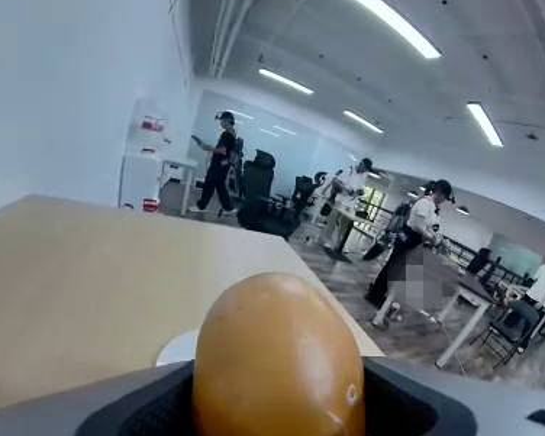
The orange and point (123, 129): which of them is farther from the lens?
Point (123, 129).
